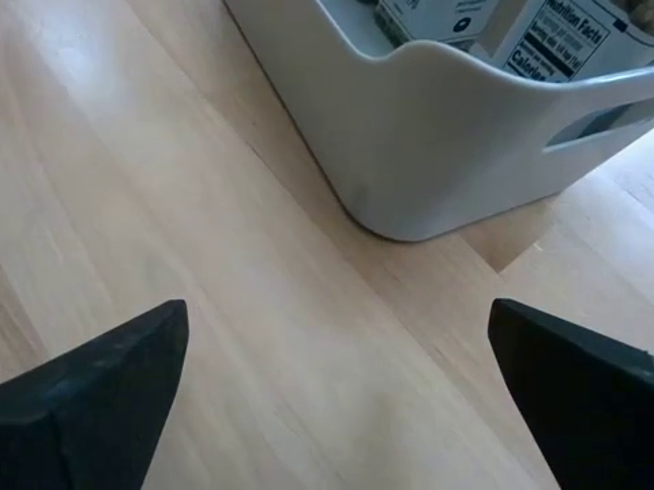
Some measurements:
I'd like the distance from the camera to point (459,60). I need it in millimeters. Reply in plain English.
The estimated depth of point (459,60) from the camera is 94 millimeters.

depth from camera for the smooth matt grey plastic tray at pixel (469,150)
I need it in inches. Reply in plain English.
The smooth matt grey plastic tray at pixel (469,150) sits 4.5 inches from the camera.

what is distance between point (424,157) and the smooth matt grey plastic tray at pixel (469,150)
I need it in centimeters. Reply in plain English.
The distance separating point (424,157) and the smooth matt grey plastic tray at pixel (469,150) is roughly 1.2 centimeters.

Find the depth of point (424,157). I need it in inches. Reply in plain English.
The distance between the lens and point (424,157) is 4.8 inches.

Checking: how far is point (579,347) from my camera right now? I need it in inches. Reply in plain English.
The estimated depth of point (579,347) from the camera is 3.3 inches.

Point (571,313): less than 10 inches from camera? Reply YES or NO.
YES.

